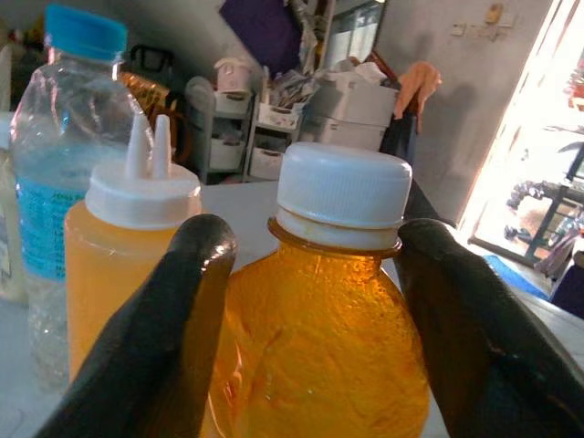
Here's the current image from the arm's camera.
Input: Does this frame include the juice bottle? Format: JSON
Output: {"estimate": true}
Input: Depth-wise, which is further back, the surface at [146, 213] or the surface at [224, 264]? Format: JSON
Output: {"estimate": "surface at [146, 213]"}
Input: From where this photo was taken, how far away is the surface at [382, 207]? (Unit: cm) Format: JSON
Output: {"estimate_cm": 7.5}
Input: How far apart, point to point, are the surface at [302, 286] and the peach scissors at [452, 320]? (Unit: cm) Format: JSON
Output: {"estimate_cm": null}
